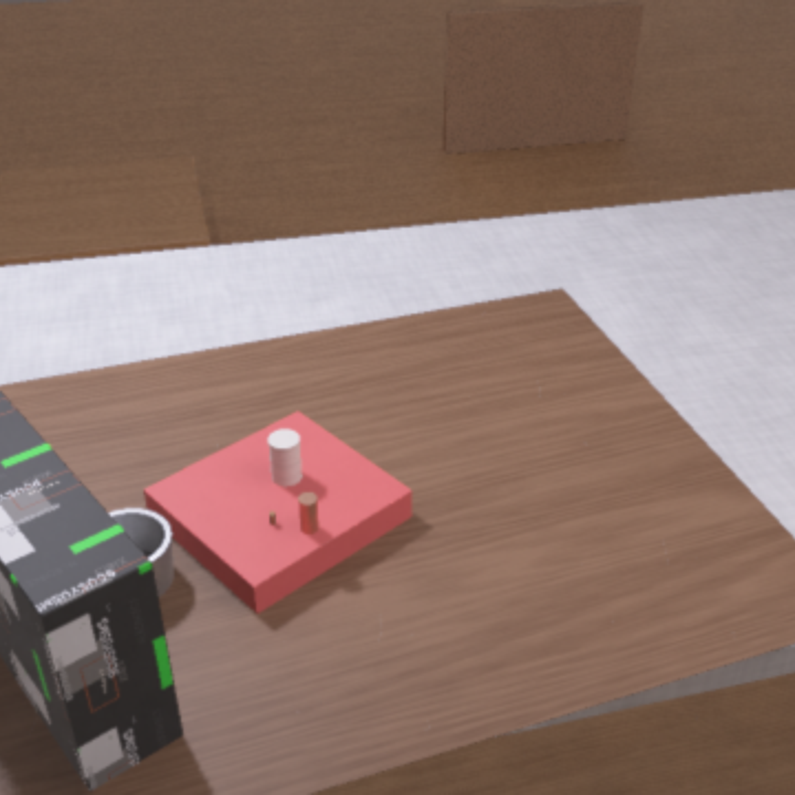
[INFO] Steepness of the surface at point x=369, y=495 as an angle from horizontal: 0 degrees
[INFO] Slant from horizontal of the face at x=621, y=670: 0 degrees
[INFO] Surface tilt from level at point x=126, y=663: 90 degrees
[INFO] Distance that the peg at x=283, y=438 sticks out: 3.3 centimetres
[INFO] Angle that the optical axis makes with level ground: 36 degrees
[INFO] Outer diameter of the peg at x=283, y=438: 2.1 centimetres
